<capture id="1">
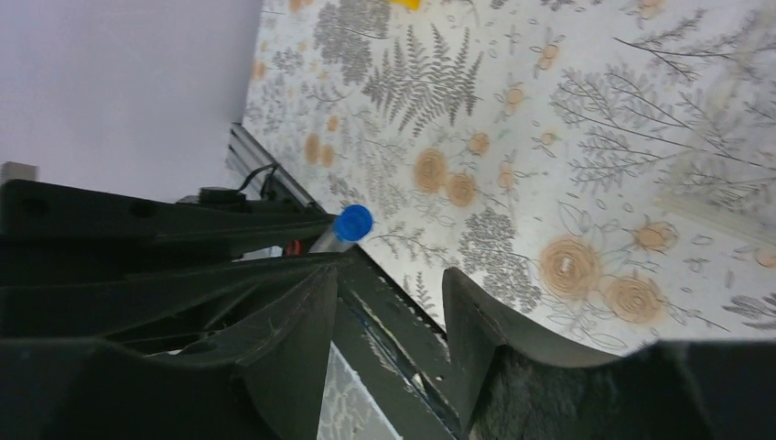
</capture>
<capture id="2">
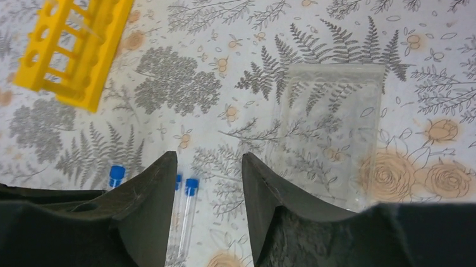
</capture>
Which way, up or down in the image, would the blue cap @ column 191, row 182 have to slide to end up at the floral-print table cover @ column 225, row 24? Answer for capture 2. up
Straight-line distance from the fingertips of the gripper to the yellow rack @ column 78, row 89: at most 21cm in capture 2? No.
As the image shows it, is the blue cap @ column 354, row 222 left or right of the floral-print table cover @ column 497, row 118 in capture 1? left
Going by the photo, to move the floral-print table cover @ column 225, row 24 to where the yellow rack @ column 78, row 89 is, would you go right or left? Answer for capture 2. left
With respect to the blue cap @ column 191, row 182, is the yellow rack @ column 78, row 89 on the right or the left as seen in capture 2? left
